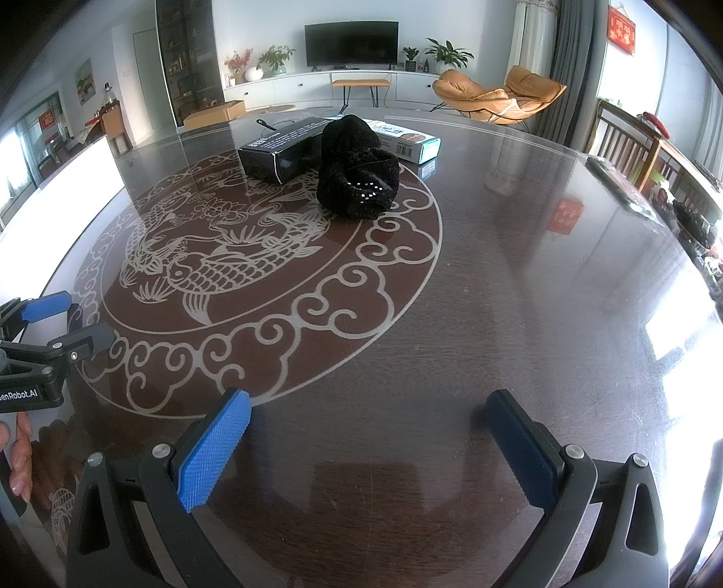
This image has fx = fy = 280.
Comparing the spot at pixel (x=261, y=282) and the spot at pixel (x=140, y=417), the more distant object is the spot at pixel (x=261, y=282).
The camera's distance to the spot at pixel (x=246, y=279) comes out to 15.6 centimeters.
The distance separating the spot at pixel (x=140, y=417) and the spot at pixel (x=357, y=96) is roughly 272.3 centimeters.
